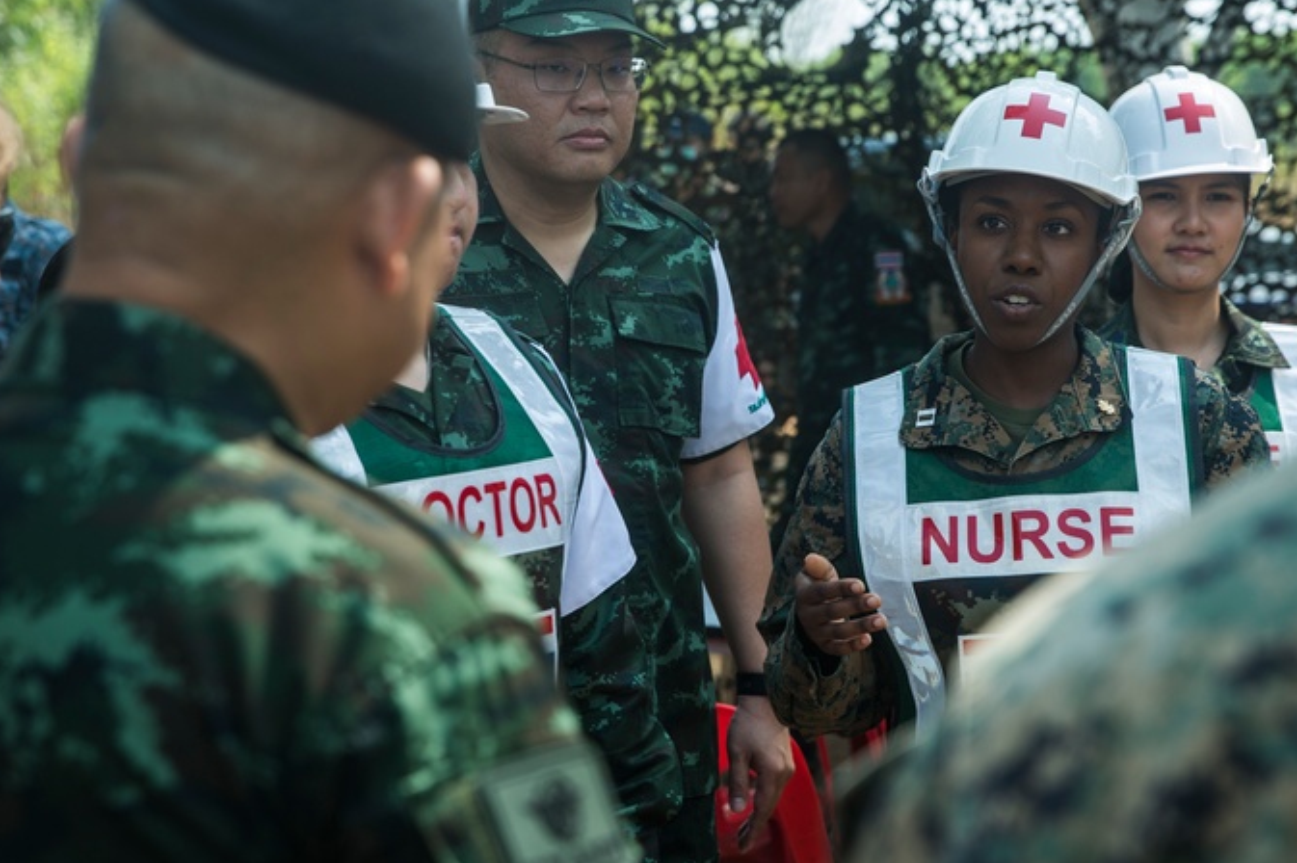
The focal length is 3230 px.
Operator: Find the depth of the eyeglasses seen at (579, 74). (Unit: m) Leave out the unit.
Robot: 3.64
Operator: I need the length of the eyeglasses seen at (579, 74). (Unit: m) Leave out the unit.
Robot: 0.19
